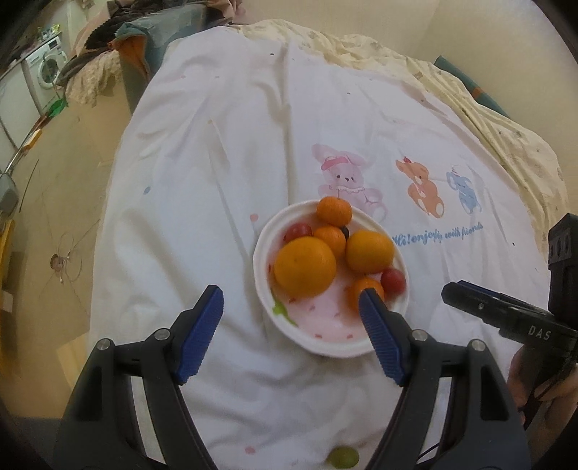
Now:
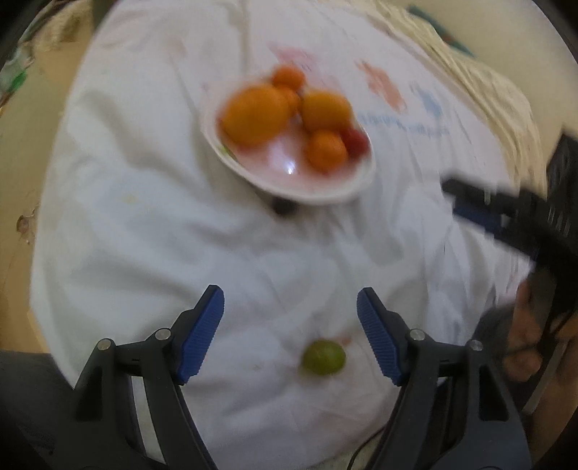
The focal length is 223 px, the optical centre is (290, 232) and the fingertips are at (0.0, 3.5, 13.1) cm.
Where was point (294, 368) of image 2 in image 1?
[320, 463]
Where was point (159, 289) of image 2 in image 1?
[222, 416]
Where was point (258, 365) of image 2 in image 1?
[294, 462]
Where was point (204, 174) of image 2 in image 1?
[259, 329]
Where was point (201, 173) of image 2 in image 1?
[256, 329]
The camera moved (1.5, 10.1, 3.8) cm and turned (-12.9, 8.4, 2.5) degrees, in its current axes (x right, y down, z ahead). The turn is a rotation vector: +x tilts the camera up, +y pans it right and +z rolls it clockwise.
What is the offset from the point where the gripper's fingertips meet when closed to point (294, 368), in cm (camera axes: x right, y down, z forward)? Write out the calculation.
Same point in image 1: (320, 463)
Lens distortion: too large to triangulate
Estimated depth ≈ 15.6 cm
Right of the camera ≈ 0.4 cm
Down from the camera ≈ 11.0 cm
Offset = (right, down, depth) − fingertips = (0.4, 11.0, 15.6) − (0.0, 3.5, 13.1) = (0.4, 7.5, 2.5) cm
Is that point where the fingertips would close? no
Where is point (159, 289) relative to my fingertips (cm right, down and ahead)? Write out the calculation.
Same point in image 1: (222, 416)
Lens distortion: too large to triangulate
Estimated depth ≈ 13.9 cm
Right of the camera ≈ -9.6 cm
Down from the camera ≈ 4.1 cm
Offset = (right, down, depth) − fingertips = (-9.6, 4.1, 13.9) − (0.0, 3.5, 13.1) = (-9.6, 0.6, 0.8) cm
Is that point where the fingertips would close? no
